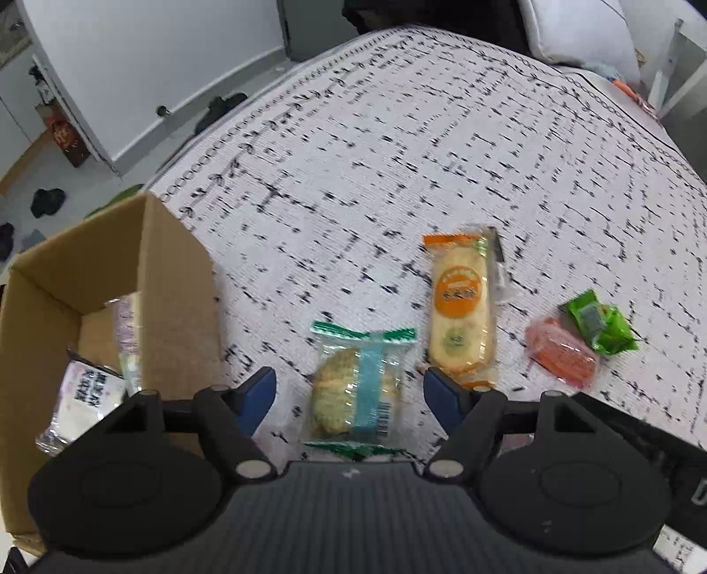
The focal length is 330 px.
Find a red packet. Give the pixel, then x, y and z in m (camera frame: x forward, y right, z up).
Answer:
[561, 353], at (0.168, 0.128, -0.036)

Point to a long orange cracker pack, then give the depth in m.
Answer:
[461, 309], 0.178 m

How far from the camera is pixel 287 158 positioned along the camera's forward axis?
27.4 cm

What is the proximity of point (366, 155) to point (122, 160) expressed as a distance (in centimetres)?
114.8

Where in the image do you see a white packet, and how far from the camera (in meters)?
(84, 393), 0.157 meters

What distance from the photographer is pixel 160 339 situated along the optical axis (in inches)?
5.16

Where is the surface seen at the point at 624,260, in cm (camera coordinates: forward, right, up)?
(20.6, 23.3, 2.9)

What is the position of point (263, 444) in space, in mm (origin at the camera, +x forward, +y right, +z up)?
(184, -54, -93)

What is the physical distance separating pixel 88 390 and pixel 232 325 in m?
0.12

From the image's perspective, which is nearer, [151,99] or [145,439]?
[145,439]

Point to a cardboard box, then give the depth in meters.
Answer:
[176, 282], 0.160 meters

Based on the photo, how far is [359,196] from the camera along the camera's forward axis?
0.25 metres

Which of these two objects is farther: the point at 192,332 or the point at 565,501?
the point at 192,332

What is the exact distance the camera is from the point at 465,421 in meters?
0.08

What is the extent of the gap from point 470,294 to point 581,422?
0.374 ft

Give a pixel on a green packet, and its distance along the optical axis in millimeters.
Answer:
(601, 324), 160 millimeters

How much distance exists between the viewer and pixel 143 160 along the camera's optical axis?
3.233 feet

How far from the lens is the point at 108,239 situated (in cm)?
16.3

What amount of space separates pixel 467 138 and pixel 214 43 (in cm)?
123.2

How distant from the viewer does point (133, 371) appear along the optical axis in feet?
0.54

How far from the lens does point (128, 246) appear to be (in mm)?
172

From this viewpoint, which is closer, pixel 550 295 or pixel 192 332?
pixel 192 332

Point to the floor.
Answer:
[47, 201]
